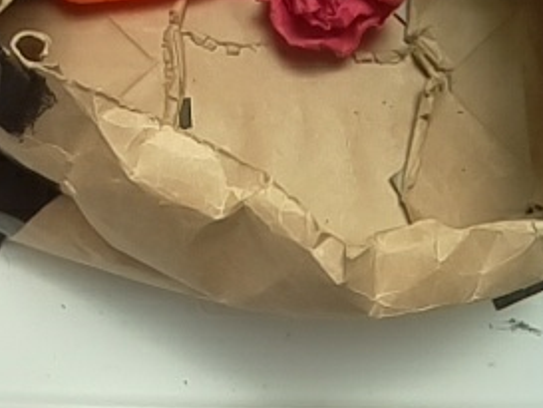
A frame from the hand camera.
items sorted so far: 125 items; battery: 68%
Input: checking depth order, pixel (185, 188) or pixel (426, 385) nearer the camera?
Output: Pixel (185, 188).
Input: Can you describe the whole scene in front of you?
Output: I'm looking down at an open, crumpled brown paper container resting on a smooth white surface. Something crinkled and pinkish-red is inside it near the top of my view, with something orange to its left. There are dark patches at the left edge and a few dark marks on the white surface.
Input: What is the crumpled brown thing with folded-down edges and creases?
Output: An open paper bag
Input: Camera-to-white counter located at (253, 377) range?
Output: Approx. 0.269 m.
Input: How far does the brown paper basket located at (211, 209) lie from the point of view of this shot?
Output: Approx. 0.181 m.
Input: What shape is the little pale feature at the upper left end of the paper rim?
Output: A small curled loop
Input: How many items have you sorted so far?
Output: 125 items
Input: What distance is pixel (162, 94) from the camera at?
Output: Approx. 0.289 m.
